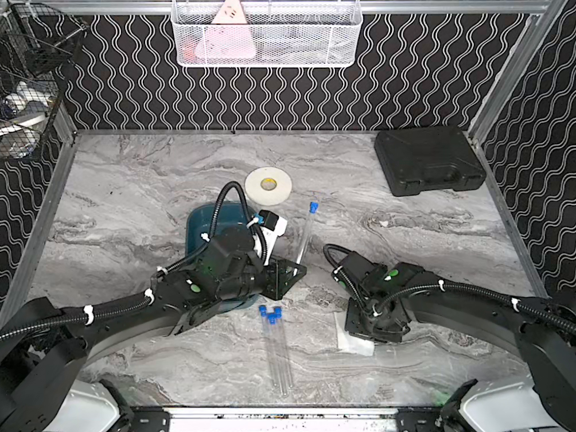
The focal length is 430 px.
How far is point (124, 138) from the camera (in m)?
1.226
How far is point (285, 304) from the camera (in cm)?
91.4
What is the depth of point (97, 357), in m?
0.493
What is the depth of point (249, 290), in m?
0.711
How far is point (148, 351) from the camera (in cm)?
85.3
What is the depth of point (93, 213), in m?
1.066
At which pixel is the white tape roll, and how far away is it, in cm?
(268, 186), 110.9 cm
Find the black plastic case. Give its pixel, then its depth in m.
(416, 159), 1.098 m
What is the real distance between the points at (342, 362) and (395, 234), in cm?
33.6
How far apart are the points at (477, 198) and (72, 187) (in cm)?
104.1
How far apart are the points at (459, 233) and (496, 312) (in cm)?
56.3
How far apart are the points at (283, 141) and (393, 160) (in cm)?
30.4
